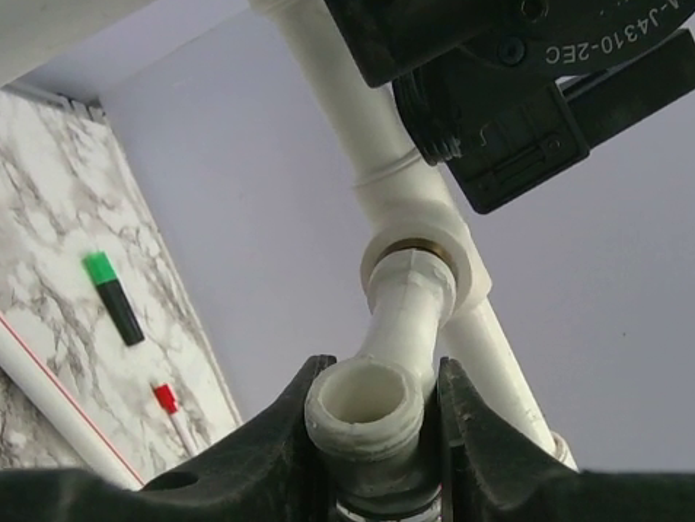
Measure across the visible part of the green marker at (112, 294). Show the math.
True size ≈ 10.6 cm
Opposite edges: (92, 253), (137, 343)
Size in pixels = √((137 - 92)² + (343 - 253)²) = 101 px
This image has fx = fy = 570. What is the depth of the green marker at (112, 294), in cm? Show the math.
Distance from the camera = focal length × true size / size in pixels = 570 × 10.6 / 101 = 59.8 cm
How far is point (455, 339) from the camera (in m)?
0.228
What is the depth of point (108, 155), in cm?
72.0
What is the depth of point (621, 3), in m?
0.094
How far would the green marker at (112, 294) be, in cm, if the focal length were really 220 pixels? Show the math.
Distance from the camera = focal length × true size / size in pixels = 220 × 10.6 / 101 = 23.1 cm
